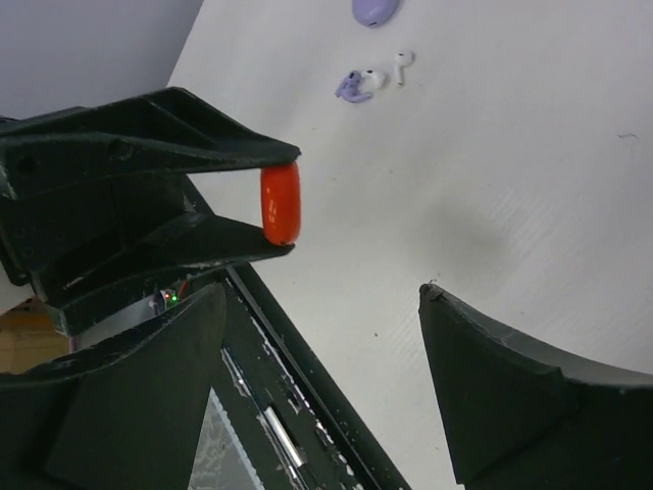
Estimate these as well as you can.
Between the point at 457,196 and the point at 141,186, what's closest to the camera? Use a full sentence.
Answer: Looking at the point at 457,196 and the point at 141,186, what sits nearer the lens is the point at 141,186.
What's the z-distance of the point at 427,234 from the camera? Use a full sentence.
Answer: The range from the camera to the point at 427,234 is 34.3cm.
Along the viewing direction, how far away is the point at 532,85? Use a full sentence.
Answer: The range from the camera to the point at 532,85 is 29.9cm.
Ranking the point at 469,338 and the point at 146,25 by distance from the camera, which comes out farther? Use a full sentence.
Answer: Seen from the camera, of the point at 469,338 and the point at 146,25 the further one is the point at 146,25.
